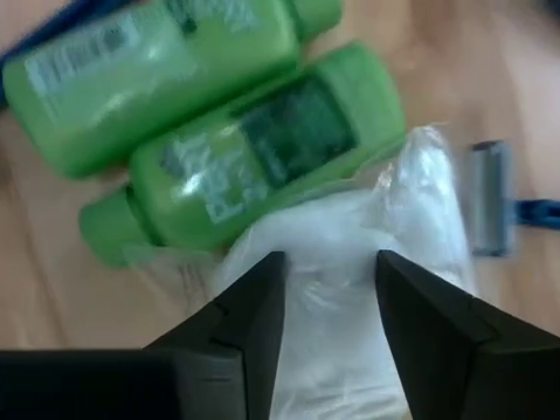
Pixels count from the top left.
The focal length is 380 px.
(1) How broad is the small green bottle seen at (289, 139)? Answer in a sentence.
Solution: Side to side, the width of the small green bottle seen at (289, 139) is about 3.2 centimeters.
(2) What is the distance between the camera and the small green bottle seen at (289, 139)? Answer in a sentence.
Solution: The distance between the lens and the small green bottle seen at (289, 139) is 10.9 centimeters.
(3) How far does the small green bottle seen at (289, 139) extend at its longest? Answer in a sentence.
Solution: The length of the small green bottle seen at (289, 139) is about 10.0 centimeters.
